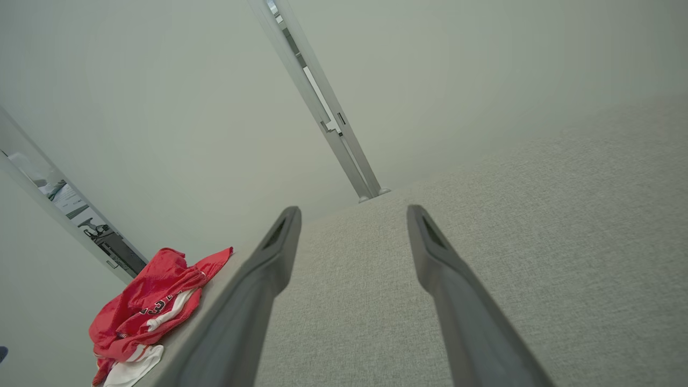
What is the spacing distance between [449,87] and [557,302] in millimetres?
579

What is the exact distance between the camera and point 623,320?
0.552 feet

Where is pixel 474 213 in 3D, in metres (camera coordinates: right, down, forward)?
(0.157, 0.025, 0.320)

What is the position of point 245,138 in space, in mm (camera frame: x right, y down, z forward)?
(-296, -163, 800)

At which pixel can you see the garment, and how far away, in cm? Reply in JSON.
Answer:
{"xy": [150, 306], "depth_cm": 43.6}

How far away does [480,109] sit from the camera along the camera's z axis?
2.182 ft

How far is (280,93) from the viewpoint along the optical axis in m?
0.72

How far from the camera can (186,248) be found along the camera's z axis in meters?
1.05

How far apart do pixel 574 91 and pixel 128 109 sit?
4.061ft

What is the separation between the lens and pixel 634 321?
0.17 meters

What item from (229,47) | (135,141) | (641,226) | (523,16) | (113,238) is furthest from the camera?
(113,238)

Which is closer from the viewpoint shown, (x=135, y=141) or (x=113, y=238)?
(x=135, y=141)

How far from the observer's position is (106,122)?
2.772 feet

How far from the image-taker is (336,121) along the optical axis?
0.74 meters

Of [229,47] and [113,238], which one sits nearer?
[229,47]

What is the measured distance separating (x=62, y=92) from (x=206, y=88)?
0.53m

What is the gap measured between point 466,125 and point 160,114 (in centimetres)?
89.1

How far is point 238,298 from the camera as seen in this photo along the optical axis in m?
0.07
